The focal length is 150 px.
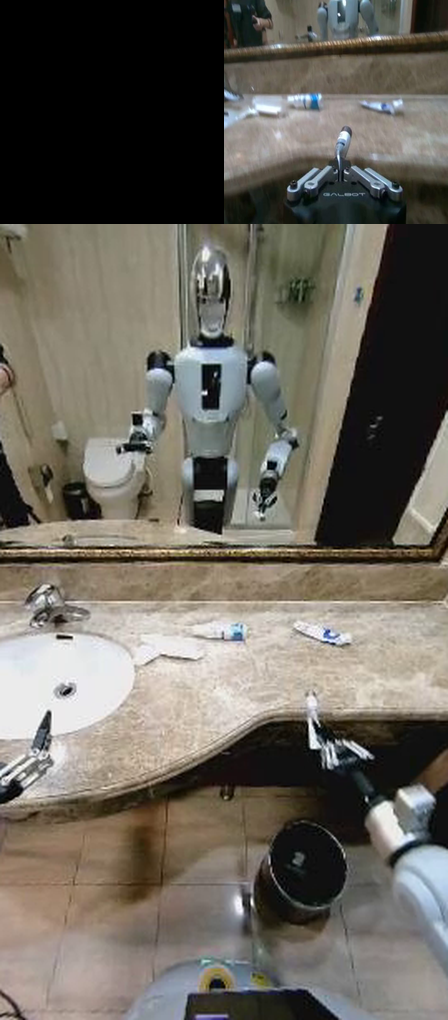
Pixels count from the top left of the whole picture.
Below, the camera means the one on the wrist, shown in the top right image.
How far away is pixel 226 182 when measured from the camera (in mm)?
316

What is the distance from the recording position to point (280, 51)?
710 mm

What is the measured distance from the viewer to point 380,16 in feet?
8.317

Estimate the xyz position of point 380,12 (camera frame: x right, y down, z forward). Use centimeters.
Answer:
(74.6, -124.3, 254.5)

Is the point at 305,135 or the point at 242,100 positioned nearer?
the point at 305,135

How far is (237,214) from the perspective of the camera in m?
0.344

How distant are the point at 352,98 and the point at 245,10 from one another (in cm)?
153.8

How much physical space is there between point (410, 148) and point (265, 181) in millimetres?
332

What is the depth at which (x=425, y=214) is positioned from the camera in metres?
0.346

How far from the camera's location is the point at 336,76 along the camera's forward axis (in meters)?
0.677

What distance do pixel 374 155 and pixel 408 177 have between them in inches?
3.04

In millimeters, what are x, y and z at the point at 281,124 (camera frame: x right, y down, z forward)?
(-171, 30, 470)

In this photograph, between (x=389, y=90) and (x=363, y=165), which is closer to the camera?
(x=363, y=165)

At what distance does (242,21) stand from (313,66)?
135.7 centimetres

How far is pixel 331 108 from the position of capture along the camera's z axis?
56.6cm

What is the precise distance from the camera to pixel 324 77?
69.3cm

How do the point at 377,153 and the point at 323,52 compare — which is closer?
the point at 377,153

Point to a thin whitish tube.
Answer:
(343,137)
